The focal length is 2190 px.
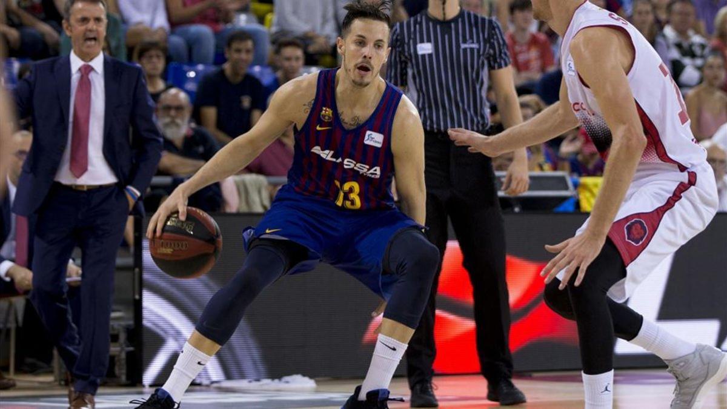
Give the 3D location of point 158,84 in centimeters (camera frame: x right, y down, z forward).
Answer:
(-164, -96, 1753)

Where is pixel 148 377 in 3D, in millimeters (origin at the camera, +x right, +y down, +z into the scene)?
(-1301, 1050, 13289)

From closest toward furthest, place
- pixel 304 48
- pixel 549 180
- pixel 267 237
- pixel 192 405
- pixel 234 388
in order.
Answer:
1. pixel 267 237
2. pixel 192 405
3. pixel 234 388
4. pixel 549 180
5. pixel 304 48

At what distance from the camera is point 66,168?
1158 centimetres

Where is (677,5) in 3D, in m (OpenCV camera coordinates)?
(3.50, -2.21, 24.41)

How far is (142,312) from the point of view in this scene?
13.3m

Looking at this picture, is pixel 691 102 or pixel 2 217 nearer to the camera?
pixel 2 217

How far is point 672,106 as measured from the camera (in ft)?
25.7

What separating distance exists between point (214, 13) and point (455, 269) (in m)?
6.77

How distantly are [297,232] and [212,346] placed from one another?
84 centimetres

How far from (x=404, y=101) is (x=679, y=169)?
5.92ft

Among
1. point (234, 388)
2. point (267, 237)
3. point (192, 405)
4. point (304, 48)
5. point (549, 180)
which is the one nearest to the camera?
point (267, 237)

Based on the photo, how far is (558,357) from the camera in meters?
15.0

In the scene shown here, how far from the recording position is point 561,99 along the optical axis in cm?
867

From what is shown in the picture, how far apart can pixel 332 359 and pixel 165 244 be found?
5.18 meters

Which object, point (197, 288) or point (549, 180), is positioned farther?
point (549, 180)

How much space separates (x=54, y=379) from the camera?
14.6 m

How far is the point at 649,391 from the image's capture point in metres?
12.3

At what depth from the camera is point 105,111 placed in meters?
11.8

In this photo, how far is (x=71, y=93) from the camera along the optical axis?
11742 millimetres

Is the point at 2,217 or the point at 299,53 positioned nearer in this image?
the point at 2,217

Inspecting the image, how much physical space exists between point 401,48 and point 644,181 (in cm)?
384

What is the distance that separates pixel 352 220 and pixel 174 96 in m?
7.19
